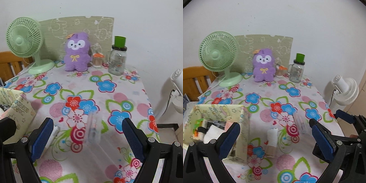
Q1. Where along the depth axis is the spot at pixel (143, 20), counting from the camera? In cm, please.
A1. 39.5 centimeters

Q2. Give me the range from the camera to the spot at pixel (77, 43). In cm, please.
A2. 46.6 centimeters

Q3. Please tell me the depth of the spot at pixel (93, 93) as seen from the camera. In cm, please.
A3. 37.6 centimeters

Q4. Based on this photo, what's the distance between the spot at pixel (114, 43) and the spot at pixel (65, 67)? In cm, please.
A4. 29.5 centimeters

Q5. In three-dimensional space, how far apart are the spot at pixel (77, 43) and the spot at pixel (73, 62)? In cm, please.
A5. 10.1 centimeters

Q6. How far is the spot at pixel (73, 62) from where the picture was taken? In cm, please.
A6. 47.2 centimeters

Q7. which is nearer, the spot at pixel (65, 67) or the spot at pixel (114, 43)
A7. the spot at pixel (114, 43)

